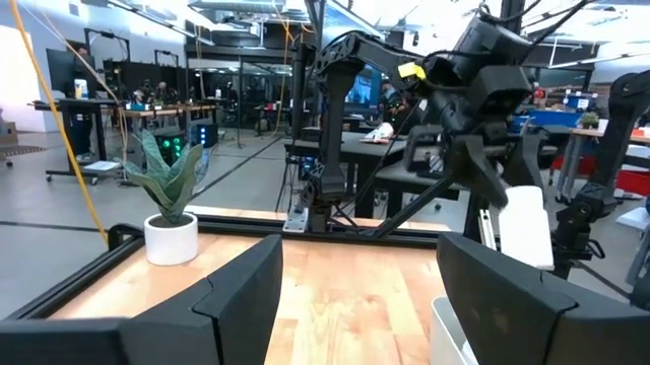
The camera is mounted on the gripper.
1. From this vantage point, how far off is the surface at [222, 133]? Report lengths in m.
5.68 meters.
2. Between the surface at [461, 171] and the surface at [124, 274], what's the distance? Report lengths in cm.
58 centimeters.
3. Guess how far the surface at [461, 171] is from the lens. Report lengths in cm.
35 centimeters.
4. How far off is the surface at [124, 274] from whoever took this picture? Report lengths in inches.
23 inches.
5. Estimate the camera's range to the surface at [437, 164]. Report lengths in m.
0.37 meters.
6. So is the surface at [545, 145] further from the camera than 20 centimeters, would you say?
Yes.
